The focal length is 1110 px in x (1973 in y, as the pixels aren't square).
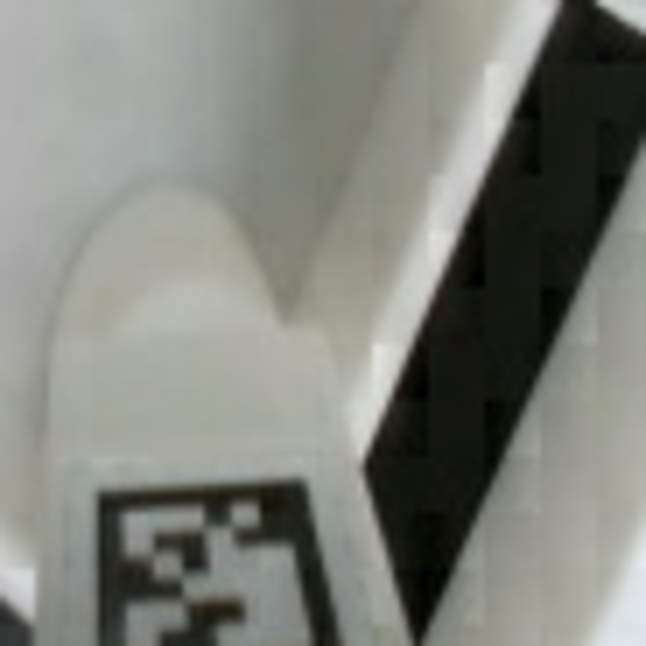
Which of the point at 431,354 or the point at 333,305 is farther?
the point at 431,354

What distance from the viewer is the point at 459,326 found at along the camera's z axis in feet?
0.57

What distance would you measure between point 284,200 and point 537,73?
39 millimetres

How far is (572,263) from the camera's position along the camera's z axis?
0.579ft

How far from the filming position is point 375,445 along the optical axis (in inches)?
6.84

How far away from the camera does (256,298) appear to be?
151mm

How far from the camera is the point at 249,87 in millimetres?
155

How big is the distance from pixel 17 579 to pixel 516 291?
81 mm

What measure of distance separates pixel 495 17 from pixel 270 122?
3.3 cm

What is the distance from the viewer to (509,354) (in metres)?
0.18

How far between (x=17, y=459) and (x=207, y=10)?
1.70 inches

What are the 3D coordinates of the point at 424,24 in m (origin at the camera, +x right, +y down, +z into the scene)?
(0.014, -0.023, 0.157)

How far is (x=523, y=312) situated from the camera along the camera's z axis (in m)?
0.18

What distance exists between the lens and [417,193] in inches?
5.54

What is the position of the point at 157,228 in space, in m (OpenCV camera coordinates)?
(-0.023, -0.007, 0.152)

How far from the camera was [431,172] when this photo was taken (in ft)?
0.46

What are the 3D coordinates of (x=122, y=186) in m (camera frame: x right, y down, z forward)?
(-0.028, -0.011, 0.152)

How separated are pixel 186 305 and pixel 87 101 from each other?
0.02 meters

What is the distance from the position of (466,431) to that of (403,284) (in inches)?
1.73
